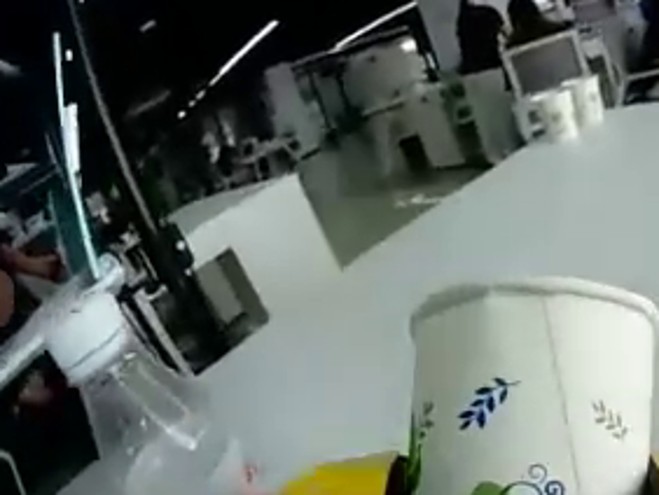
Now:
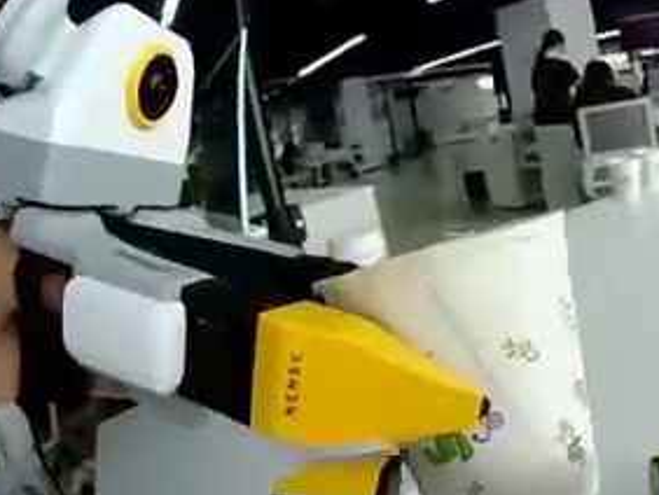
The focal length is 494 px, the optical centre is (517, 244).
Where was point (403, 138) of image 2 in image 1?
[335, 116]
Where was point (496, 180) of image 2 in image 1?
[432, 141]
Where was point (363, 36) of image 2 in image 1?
[275, 22]
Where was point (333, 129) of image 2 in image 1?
[265, 121]
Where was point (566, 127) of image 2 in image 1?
[495, 72]
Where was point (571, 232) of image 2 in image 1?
[501, 190]
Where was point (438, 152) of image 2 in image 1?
[371, 123]
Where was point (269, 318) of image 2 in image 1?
moved
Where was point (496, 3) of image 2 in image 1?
out of view
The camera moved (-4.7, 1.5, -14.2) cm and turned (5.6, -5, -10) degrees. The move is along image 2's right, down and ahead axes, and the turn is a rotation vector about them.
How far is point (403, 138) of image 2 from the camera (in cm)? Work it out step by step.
Same point in image 1: (335, 116)
Lens distortion: too large to triangulate
Depth: about 535.0 cm
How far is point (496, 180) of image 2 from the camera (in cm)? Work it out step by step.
Same point in image 1: (432, 141)
Lens distortion: small
Without the rotation = (432, 141) rotated by (-5.6, 5, 10) degrees = (491, 182)
Disparity in x = 491 - 496 = -5 px, too small to triangulate
Depth: about 458.3 cm
